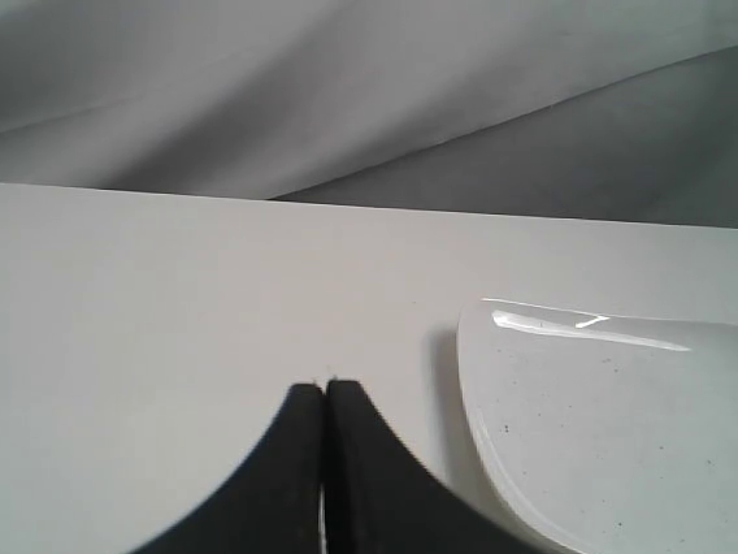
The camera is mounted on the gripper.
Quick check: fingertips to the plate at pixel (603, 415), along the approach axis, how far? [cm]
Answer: 25.7
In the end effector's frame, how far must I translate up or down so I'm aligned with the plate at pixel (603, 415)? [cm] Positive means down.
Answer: 15.3
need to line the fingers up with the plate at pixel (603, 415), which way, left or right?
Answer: right
